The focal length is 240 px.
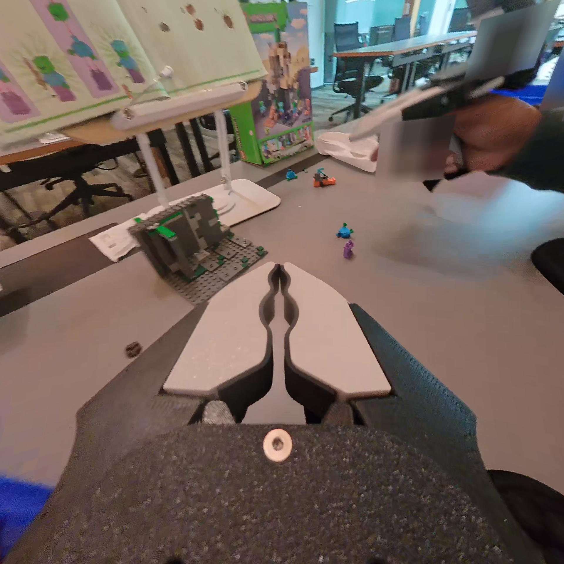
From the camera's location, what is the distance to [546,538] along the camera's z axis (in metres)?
0.126

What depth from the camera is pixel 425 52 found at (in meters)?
2.878

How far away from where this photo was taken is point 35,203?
2298 mm

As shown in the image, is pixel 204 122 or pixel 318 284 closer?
pixel 318 284

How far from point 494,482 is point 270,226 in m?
0.363

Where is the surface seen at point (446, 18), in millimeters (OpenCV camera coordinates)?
(3041, -4884, 4378)

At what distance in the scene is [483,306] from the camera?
0.253 metres

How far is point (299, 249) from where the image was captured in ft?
1.143

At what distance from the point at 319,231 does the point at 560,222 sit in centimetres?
34.4

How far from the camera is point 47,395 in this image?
0.732 feet

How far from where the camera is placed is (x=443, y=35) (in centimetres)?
333.8

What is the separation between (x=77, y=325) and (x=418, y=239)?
45.8 cm

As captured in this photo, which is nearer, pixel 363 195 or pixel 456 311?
pixel 456 311

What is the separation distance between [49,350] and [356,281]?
35.7 cm

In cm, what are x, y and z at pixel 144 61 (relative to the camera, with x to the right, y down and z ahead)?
(-16.1, -25.9, 27.8)

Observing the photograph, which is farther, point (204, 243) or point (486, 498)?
point (204, 243)

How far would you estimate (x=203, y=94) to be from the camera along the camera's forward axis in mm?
325

